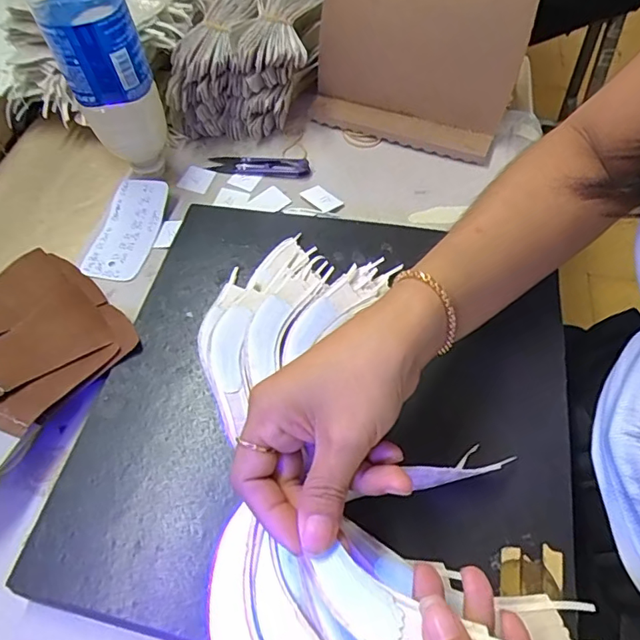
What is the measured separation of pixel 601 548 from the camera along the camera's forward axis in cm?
32.2

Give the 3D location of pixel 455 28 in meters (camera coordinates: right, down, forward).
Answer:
(0.121, -0.262, 0.449)

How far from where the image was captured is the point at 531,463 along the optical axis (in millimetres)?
315

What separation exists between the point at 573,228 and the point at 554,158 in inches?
1.87

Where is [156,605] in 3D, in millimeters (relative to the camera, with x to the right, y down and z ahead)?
(-89, 155, 286)

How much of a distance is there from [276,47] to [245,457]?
0.376 meters

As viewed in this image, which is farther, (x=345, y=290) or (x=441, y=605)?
(x=345, y=290)

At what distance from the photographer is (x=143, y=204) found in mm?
454

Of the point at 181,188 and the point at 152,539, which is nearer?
the point at 152,539

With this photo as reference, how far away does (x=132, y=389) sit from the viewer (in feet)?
1.148

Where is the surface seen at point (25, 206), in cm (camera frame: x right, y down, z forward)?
(-27.8, -10.8, 47.5)

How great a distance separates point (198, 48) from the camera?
45.5cm

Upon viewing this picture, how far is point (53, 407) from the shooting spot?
0.341 meters

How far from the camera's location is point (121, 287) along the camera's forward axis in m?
0.422

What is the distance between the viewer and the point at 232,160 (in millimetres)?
491

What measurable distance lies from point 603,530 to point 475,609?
0.475 feet

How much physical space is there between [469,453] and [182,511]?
0.177 metres

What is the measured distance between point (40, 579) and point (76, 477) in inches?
2.20

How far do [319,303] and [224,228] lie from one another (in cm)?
12.1

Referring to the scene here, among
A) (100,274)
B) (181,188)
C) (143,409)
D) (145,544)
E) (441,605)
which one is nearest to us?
(441,605)

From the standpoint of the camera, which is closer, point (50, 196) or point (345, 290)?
point (345, 290)

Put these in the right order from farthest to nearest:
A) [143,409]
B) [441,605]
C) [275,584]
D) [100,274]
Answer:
[100,274] > [143,409] > [275,584] > [441,605]

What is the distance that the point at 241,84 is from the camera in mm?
470
